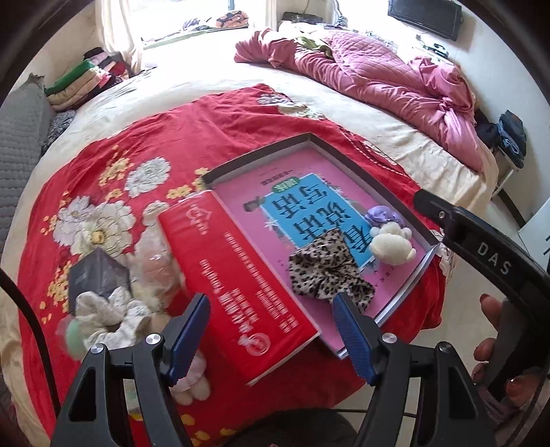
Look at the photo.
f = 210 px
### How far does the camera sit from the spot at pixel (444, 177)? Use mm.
372 mm.

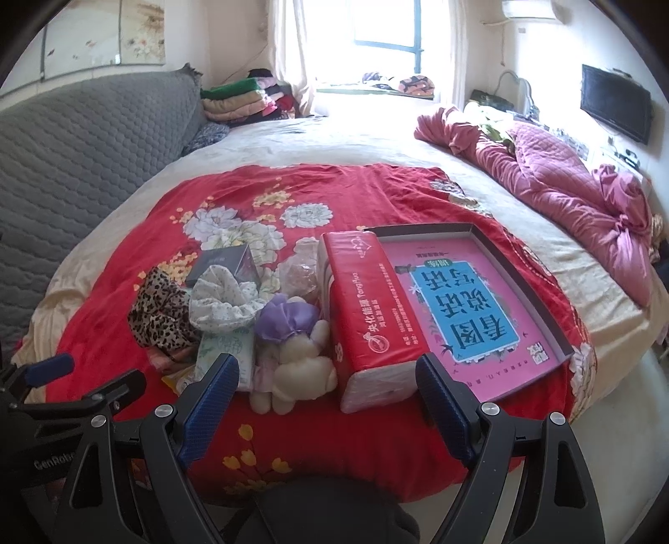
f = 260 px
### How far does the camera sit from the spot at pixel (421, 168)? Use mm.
700 mm.

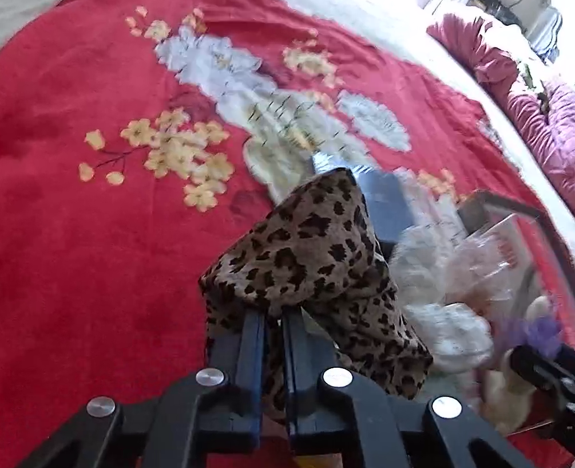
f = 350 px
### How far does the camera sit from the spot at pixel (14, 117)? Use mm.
194 mm.

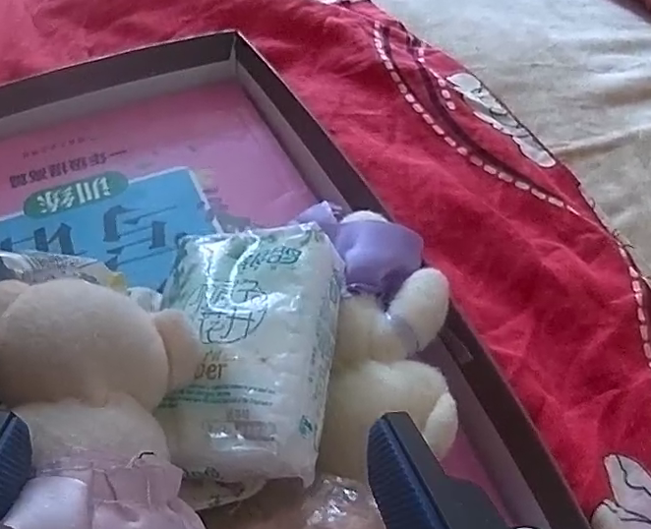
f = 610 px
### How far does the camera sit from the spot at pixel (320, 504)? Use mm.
147 mm.

